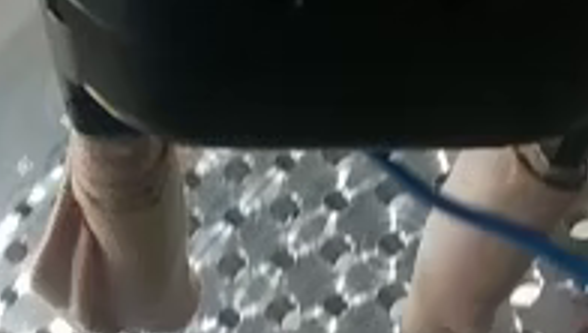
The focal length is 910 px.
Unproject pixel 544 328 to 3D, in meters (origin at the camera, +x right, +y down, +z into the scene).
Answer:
(0.053, 0.034, 0.193)

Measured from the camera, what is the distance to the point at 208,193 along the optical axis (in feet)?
0.803

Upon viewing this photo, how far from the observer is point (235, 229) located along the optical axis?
0.236m

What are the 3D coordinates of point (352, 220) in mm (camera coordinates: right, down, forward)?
(14, 13, 224)

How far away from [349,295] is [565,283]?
0.160 feet

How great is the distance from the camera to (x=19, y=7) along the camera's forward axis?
1402 millimetres

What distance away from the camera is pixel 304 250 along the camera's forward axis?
225 mm

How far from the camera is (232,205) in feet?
0.788

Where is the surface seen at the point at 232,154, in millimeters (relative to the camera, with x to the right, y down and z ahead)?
(-17, -3, 248)

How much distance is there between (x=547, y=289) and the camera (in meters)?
0.197

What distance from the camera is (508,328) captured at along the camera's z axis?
0.196 m

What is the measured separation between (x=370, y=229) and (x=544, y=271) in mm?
43

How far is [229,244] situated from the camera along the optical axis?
0.235 m

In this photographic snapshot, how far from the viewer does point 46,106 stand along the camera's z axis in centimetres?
28.5
